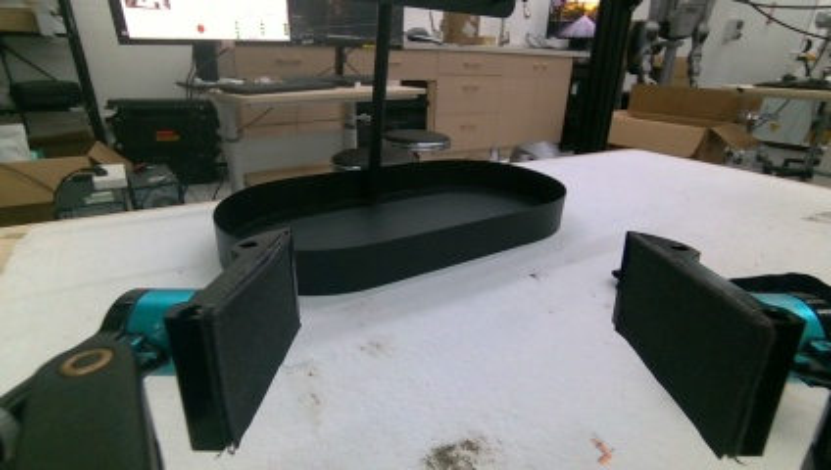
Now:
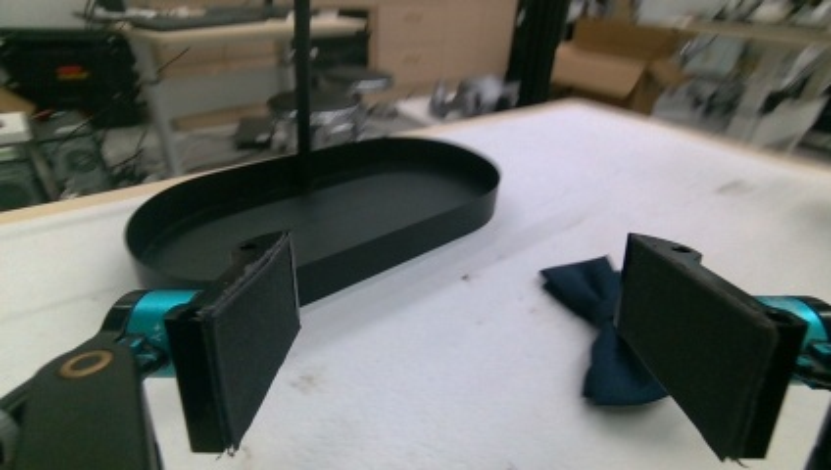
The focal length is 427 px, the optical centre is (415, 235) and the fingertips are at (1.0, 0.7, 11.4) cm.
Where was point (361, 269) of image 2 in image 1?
[427, 262]
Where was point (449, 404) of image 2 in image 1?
[523, 377]
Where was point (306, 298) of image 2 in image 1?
[374, 280]
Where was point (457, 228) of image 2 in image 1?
[522, 234]
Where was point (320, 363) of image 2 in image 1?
[388, 333]
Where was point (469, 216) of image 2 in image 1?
[533, 223]
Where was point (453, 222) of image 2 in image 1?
[517, 227]
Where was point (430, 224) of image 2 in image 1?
[492, 225]
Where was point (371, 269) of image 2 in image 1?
[438, 263]
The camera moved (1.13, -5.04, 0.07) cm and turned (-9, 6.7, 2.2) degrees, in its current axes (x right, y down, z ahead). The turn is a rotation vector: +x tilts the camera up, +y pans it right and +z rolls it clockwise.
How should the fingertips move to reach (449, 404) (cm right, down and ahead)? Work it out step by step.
Match in image 1: (523, 377)
Lens distortion: small
Without the rotation = (523, 377) rotated by (9, -6.7, -2.2) degrees = (472, 300)
Disparity in y = 300 − 404 = -104 px
Pixels from centre = 300 − 235 = 65 px
Depth = (focal length × move down − pixels from centre × move ahead) ÷ disparity = (427 × (-5.04) − 65 × 0.07) ÷ (-104) = (-2152.08 − 4.55) ÷ (-104) = -2156.63 ÷ (-104) = 20.7 cm
Right of the camera = (x − centre x) × depth ÷ focal length = (449 − 415) × 20.7 ÷ 427 = 1.6 cm
Down from the camera = (y − centre y) × depth ÷ focal length = (404 − 235) × 20.7 ÷ 427 = 8.2 cm
From the fingertips = (right, down, depth) − fingertips = (1.6, 8.2, 20.7) − (1.0, 0.7, 11.4) = (0.6, 7.5, 9.3) cm
Would closing now pinch that exact spot? no
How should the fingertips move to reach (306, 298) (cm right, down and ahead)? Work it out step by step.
Match in image 1: (374, 280)
Lens distortion: small
Without the rotation = (374, 280) rotated by (9, -6.7, -2.2) degrees = (324, 215)
Disparity in y = 215 − 298 = -83 px
Pixels from centre = 215 − 235 = -20 px
Depth = (focal length × move down − pixels from centre × move ahead) ÷ disparity = (427 × (-5.04) − (-20) × 0.07) ÷ (-83) = (-2152.08 − (-1.4)) ÷ (-83) = -2150.68 ÷ (-83) = 25.9 cm
Right of the camera = (x − centre x) × depth ÷ focal length = (306 − 415) × 25.9 ÷ 427 = -6.6 cm
Down from the camera = (y − centre y) × depth ÷ focal length = (298 − 235) × 25.9 ÷ 427 = 3.8 cm
From the fingertips = (right, down, depth) − fingertips = (-6.6, 3.8, 25.9) − (1.0, 0.7, 11.4) = (-7.6, 3.1, 14.5) cm
Would closing now pinch that exact spot? no
